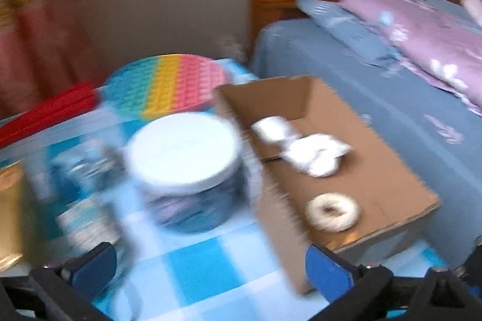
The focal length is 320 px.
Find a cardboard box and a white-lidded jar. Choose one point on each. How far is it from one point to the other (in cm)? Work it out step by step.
Cardboard box: pixel (397, 205), depth ≈ 26.9 cm
White-lidded jar: pixel (185, 159), depth ≈ 26.7 cm
Offset in the image plane ≈ 20.4 cm
Depth offset = 26.9 − 26.7 = 0.2 cm
Total distance = √(offset in the image plane² + depth offset²) = √(20.4² + 0.2²) = 20.4 cm
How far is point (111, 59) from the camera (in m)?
1.125
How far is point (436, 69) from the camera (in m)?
0.674
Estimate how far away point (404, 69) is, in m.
0.792
